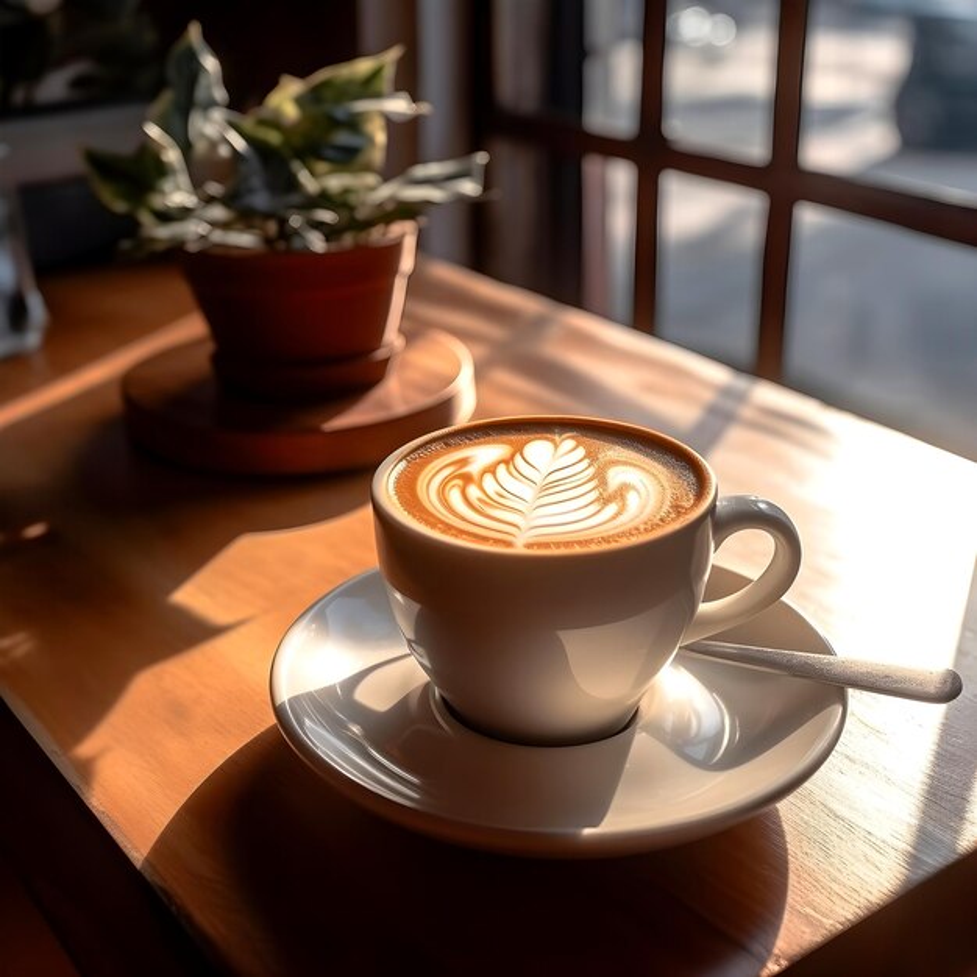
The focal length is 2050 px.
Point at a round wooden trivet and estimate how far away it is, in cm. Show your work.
Location: (294, 431)
Edge pixels: (128, 422), (475, 397)
Apparent size = √((475 − 128)² + (422 − 397)²) = 348 px
Real size ≈ 13.7 cm
Depth = focal length × real size / apparent size = 2050 × 13.7 / 348 = 80.7 cm
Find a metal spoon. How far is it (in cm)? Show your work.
Location: (840, 670)
Edge pixels: (684, 645), (962, 689)
Apparent size = √((962 − 684)² + (689 − 645)²) = 281 px
Real size ≈ 7.8 cm
Depth = focal length × real size / apparent size = 2050 × 7.8 / 281 = 56.9 cm
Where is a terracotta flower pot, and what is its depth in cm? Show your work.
Location: (305, 314)
Edge pixels: (208, 323), (401, 305)
Apparent size = √((401 − 208)² + (323 − 305)²) = 194 px
Real size ≈ 7.7 cm
Depth = focal length × real size / apparent size = 2050 × 7.7 / 194 = 81.4 cm
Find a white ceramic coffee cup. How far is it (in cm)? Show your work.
Location: (565, 601)
Edge pixels: (400, 623), (799, 564)
Apparent size = √((799 − 400)² + (623 − 564)²) = 403 px
Real size ≈ 10.9 cm
Depth = focal length × real size / apparent size = 2050 × 10.9 / 403 = 55.4 cm
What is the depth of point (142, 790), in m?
0.587
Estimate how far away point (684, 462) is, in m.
0.600
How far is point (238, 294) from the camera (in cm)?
80.1
